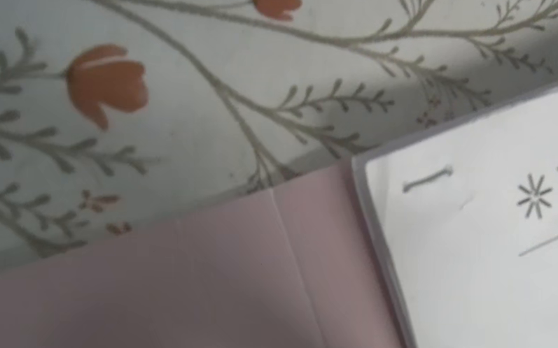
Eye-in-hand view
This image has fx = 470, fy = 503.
Query: is the spot at (67, 240) closer than 150 mm to the camera
Answer yes or no.
Result: yes
Query: What's the straight distance from the spot at (67, 240) over to the spot at (3, 56) (millimeters)?
Result: approx. 35 mm
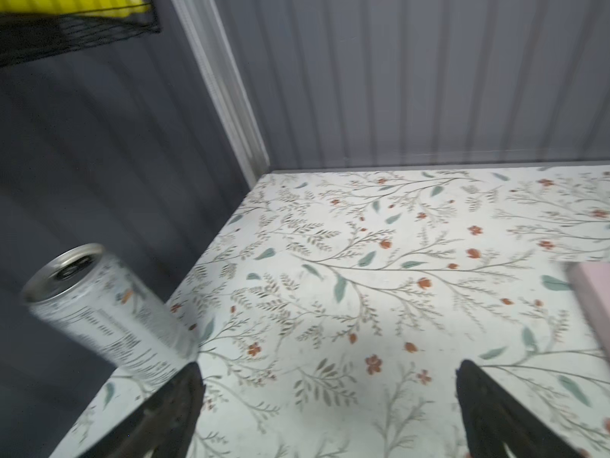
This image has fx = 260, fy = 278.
Query: is the spot at (35, 94) closer than 160 mm to the camera
Answer yes or no.
Result: no
Query: What's the straight distance from the spot at (487, 410) over to the spot at (433, 63) (millimeters)?
Result: approx. 446 mm
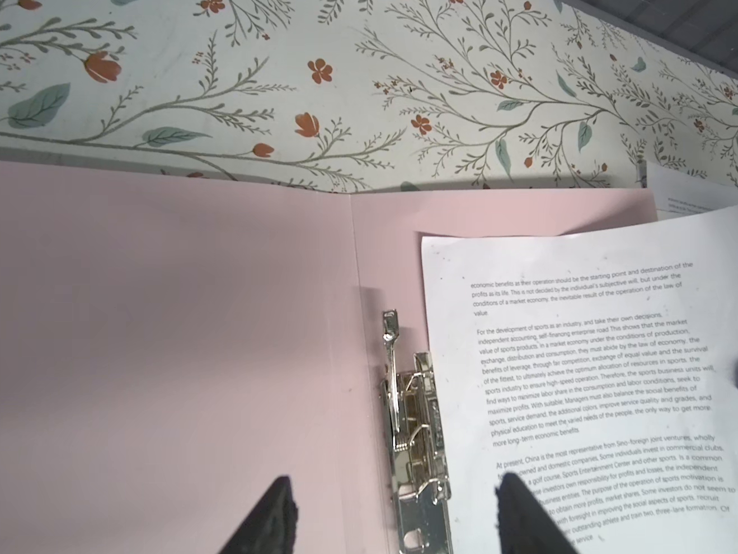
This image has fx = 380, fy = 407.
Query: is the spot at (572, 226) closer than 110 mm to the camera
Answer yes or no.
Result: no
Query: What's the straight distance from the spot at (149, 453) over to the spot at (541, 260) (millimeters)?
Result: approx. 248 mm
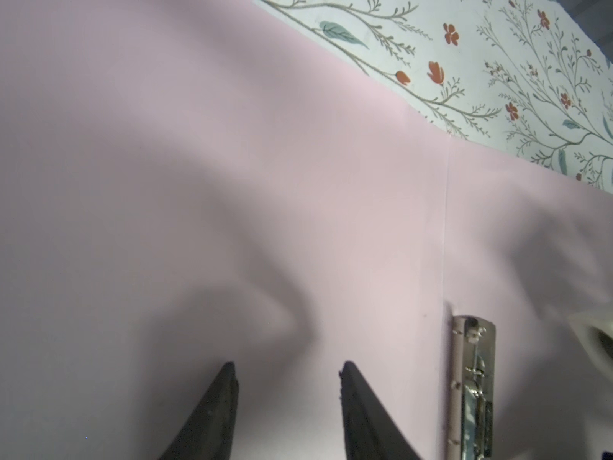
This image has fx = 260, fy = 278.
Query: is the spot at (517, 176) closer than 500 mm to the camera
Answer yes or no.
Result: yes
Query: What's the straight distance from the spot at (35, 162) over to the spot at (531, 339) (millimeters)?
Result: approx. 255 mm
